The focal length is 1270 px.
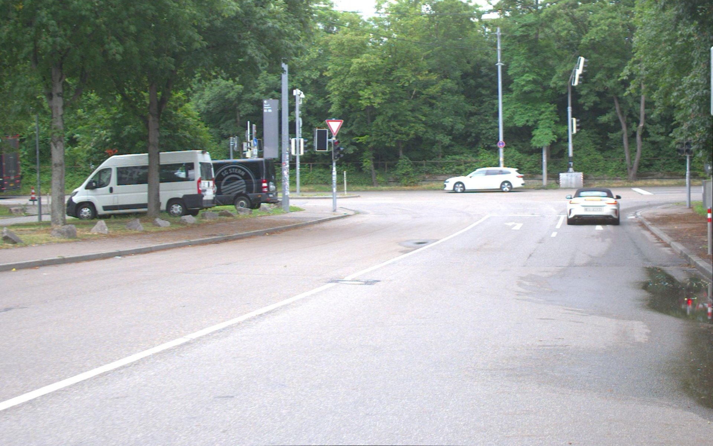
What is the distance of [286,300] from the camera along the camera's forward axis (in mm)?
17338

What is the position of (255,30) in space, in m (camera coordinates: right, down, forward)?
(-3.09, -5.83, 39.72)

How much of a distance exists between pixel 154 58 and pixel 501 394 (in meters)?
27.4

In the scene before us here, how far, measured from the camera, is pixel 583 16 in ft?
252

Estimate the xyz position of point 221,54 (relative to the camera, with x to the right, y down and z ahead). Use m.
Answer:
(-4.14, -5.07, 39.55)

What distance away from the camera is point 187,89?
4353 centimetres

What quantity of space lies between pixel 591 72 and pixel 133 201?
33443 millimetres

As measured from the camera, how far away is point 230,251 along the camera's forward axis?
29.6 m

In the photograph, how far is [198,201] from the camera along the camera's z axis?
4658 cm

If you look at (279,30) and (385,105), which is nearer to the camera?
(279,30)

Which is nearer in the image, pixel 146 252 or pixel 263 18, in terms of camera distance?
pixel 146 252

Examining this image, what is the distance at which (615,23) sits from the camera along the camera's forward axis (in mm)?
75263

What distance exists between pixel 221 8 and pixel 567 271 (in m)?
18.9

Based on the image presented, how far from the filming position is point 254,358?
1155cm

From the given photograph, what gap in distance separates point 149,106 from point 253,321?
29.8m

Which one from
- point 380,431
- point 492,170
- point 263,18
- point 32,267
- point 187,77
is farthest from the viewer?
point 492,170

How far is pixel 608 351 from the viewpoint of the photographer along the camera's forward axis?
12463mm

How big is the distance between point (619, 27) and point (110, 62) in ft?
155

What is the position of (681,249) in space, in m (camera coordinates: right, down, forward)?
(7.86, 0.74, 30.59)

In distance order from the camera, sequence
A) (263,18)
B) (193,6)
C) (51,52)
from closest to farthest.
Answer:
(193,6)
(51,52)
(263,18)

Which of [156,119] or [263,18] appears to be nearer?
[263,18]

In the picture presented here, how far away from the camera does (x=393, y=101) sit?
7840cm

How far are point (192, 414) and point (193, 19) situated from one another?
27.2m
